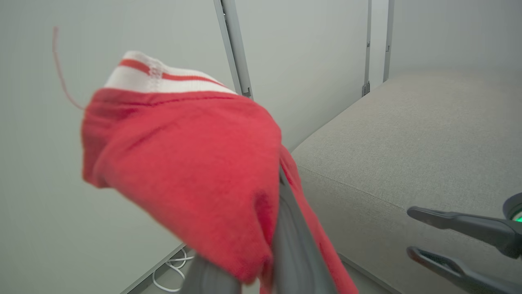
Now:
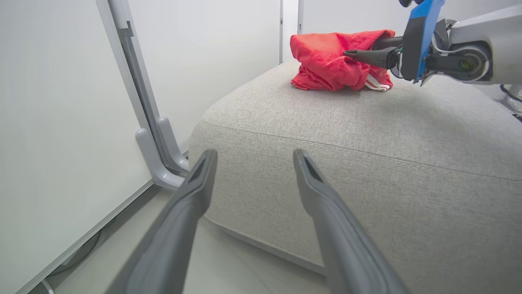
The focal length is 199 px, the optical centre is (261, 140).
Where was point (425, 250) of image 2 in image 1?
[424, 272]
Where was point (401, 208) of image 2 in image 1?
[407, 241]
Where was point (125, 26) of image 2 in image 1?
[247, 91]
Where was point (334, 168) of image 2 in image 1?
[368, 208]
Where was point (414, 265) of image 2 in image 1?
[419, 280]
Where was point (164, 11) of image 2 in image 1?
[270, 74]
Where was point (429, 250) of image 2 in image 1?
[426, 272]
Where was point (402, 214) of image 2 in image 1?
[408, 245]
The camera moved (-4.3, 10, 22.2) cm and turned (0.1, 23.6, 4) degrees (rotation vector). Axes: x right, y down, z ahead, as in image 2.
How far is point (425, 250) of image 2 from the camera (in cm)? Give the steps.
Same point in image 1: (424, 272)
Lens distortion: too large to triangulate
Estimated depth ≈ 22.9 cm
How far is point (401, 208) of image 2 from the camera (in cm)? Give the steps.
Same point in image 1: (407, 241)
Lens distortion: small
Without the rotation = (407, 241) rotated by (-0.1, -23.6, -4) degrees = (311, 217)
Parallax in x = 311 − 401 = -90 px
Pixels from centre = 311 − 261 = 50 px
Depth = (focal length × move right − pixels from centre × move ahead) / parallax = (199 × (-4.3) − 50 × 22.2) / (-90) = (-855.7 − 1110) / (-90) = -1965.7 / (-90) = 21.8 cm
